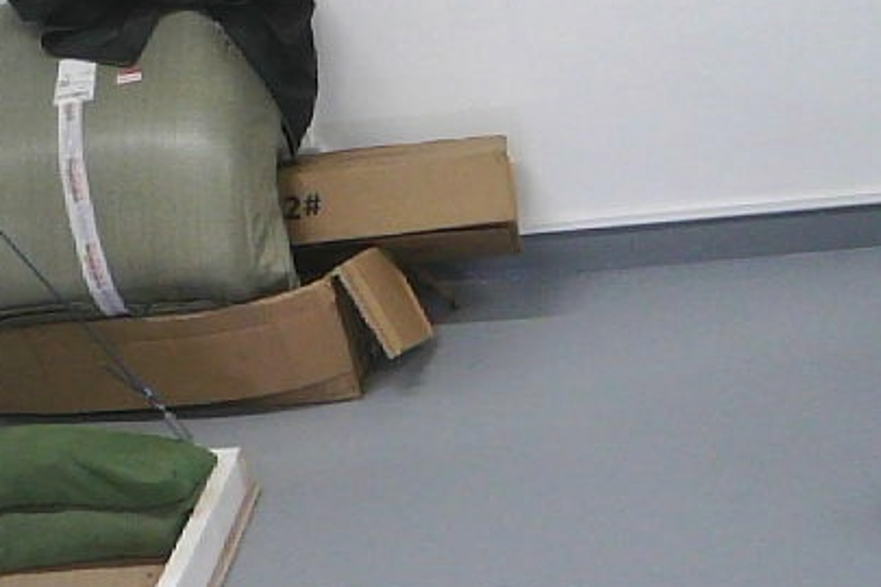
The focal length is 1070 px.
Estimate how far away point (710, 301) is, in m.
2.307
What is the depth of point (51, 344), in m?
2.058
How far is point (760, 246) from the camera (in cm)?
247.0
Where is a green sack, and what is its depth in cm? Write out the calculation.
Position in the image: (46, 464)
Endpoints: (51, 424), (54, 506)
Apparent span = √((54 − 51)² + (506 − 424)²) = 82 px
Physical span ≈ 13.1 cm
Distance = focal length × physical span / apparent span = 1070 × 13.1 / 82 = 170.9 cm
